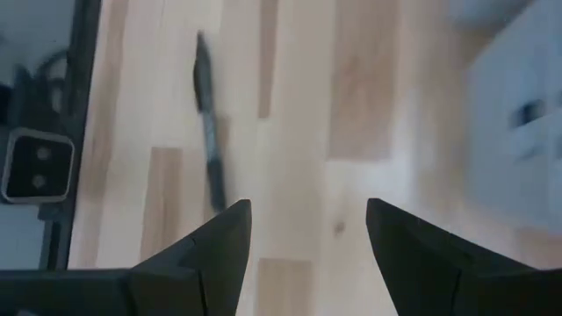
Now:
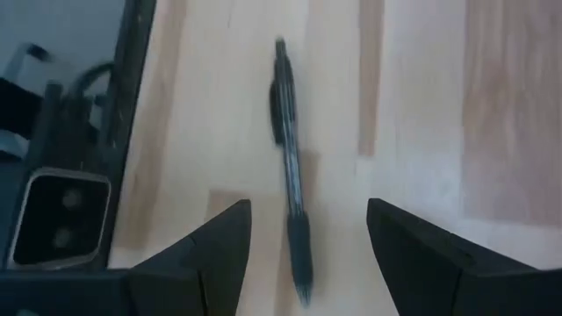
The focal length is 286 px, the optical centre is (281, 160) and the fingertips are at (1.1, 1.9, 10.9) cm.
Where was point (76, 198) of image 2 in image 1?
[48, 154]
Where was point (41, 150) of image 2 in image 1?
[18, 119]
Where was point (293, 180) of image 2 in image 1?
[210, 136]
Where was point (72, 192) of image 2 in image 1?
[44, 149]
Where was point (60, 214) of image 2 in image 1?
[36, 164]
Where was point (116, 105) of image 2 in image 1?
[73, 83]
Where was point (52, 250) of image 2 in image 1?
[32, 189]
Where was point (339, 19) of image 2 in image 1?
[245, 17]
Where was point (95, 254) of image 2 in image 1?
[65, 196]
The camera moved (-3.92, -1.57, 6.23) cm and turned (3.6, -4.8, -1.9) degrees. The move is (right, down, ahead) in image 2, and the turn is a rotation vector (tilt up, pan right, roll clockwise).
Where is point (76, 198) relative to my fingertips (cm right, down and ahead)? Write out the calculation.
In image 1: (48, 154)
Lens distortion: small
With the camera's turn undone = (48, 154) rotated by (-3.6, 4.8, 1.9) degrees = (85, 165)
Disparity in y = 165 - 198 = -33 px
Pixels from centre = 165 - 160 = 5 px
Depth = (focal length * move down - pixels from centre * move ahead) / disparity = (286 * (-1.57) - 5 * 6.23) / (-33) = (-449.02 - 31.15) / (-33) = -480.17 / (-33) = 14.6 cm
Right of the camera = (x - centre x) * depth / focal length = (76 - 281) * 14.6 / 286 = -10.5 cm
Down from the camera = (y - centre y) * depth / focal length = (198 - 160) * 14.6 / 286 = 1.9 cm
From the fingertips = (right, down, depth) - fingertips = (-10.5, 1.9, 14.6) - (1.1, 1.9, 10.9) = (-11.6, 0.0, 3.7) cm
Between the fingers? no
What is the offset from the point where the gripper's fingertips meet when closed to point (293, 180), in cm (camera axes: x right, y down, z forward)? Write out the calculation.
In image 1: (210, 136)
Lens distortion: small
With the camera's turn undone = (210, 136) rotated by (-3.6, 4.8, 1.9) degrees = (236, 152)
Disparity in x = 236 - 293 = -57 px
Pixels from centre = 236 - 281 = -45 px
Depth = (focal length * move right - pixels from centre * move ahead) / disparity = (286 * (-3.92) - (-45) * 6.23) / (-57) = (-1121.12 - (-280.35)) / (-57) = -840.77 / (-57) = 14.8 cm
Right of the camera = (x - centre x) * depth / focal length = (293 - 281) * 14.8 / 286 = 0.6 cm
Down from the camera = (y - centre y) * depth / focal length = (180 - 160) * 14.8 / 286 = 1.0 cm
From the fingertips = (right, down, depth) - fingertips = (0.6, 1.0, 14.8) - (1.1, 1.9, 10.9) = (-0.5, -0.9, 3.9) cm
Between the fingers? no
